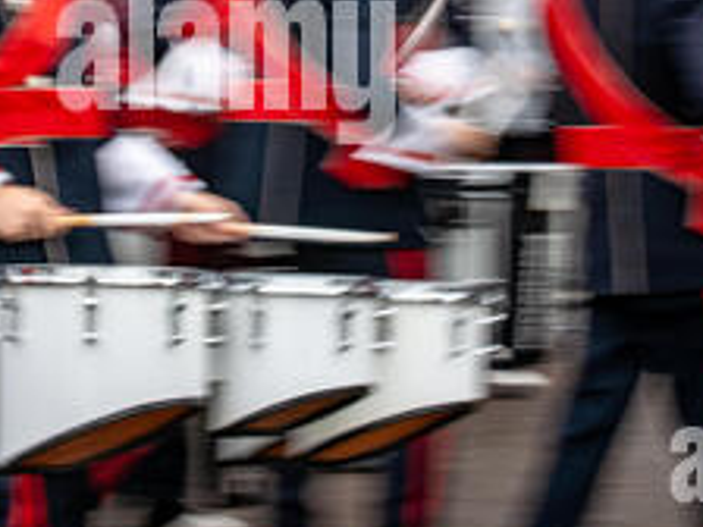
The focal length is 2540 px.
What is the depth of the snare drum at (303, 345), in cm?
463.3
